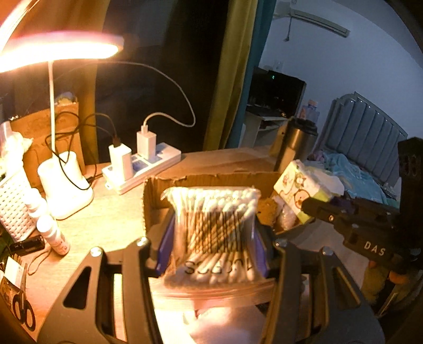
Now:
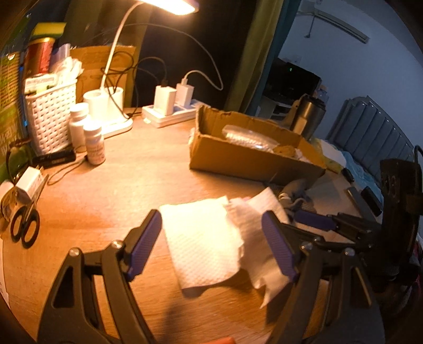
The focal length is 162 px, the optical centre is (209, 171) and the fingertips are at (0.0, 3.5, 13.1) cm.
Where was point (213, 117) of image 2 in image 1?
[166, 187]
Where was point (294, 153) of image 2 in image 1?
[275, 209]
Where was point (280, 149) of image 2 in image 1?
[259, 208]
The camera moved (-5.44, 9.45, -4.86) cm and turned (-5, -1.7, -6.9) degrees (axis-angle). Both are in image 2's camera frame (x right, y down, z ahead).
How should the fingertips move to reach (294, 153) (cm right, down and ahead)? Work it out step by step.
Same point in image 1: (275, 209)
Lens distortion: too large to triangulate
Depth ≈ 29.5 cm
Right of the camera ≈ 17.0 cm
Down from the camera ≈ -3.5 cm
Offset = (right, down, depth) - fingertips = (17.0, -3.5, 29.5) - (0.0, 3.5, 13.1) = (17.0, -7.0, 16.4) cm
Between the fingers? no
